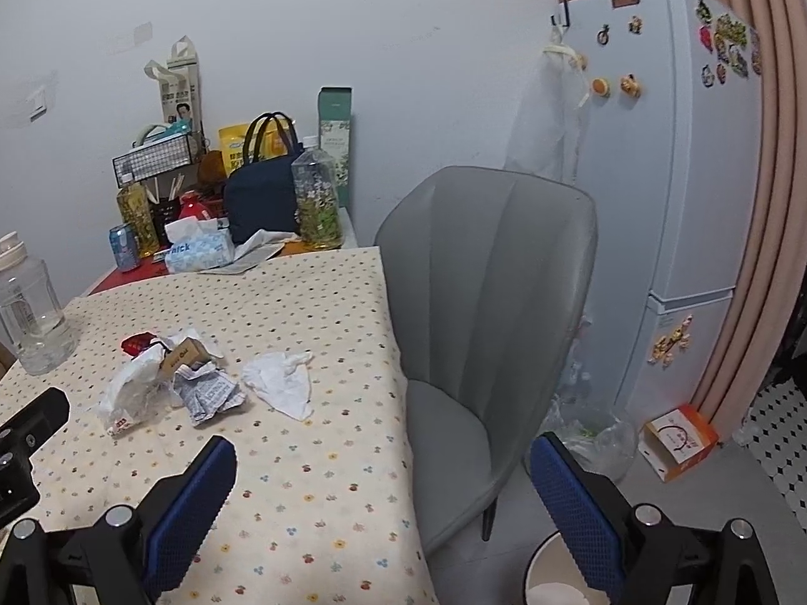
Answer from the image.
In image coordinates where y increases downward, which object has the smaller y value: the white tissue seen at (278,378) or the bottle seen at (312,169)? the bottle
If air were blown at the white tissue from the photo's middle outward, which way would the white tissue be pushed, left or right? left
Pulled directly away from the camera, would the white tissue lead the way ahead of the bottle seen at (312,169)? no
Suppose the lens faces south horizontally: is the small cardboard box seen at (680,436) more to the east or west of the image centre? west
